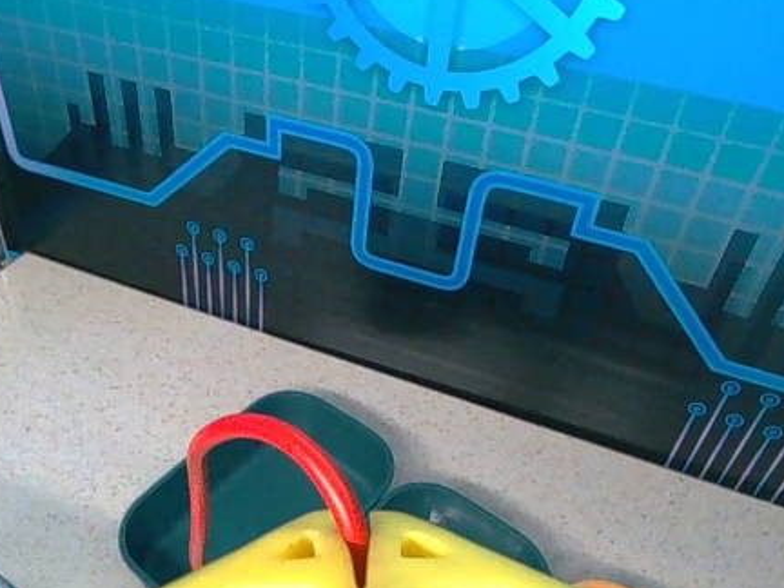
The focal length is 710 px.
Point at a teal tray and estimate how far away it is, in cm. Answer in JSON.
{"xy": [429, 501], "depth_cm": 66.7}
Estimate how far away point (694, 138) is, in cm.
58.2
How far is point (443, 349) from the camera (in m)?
0.810
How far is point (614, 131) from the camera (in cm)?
60.4
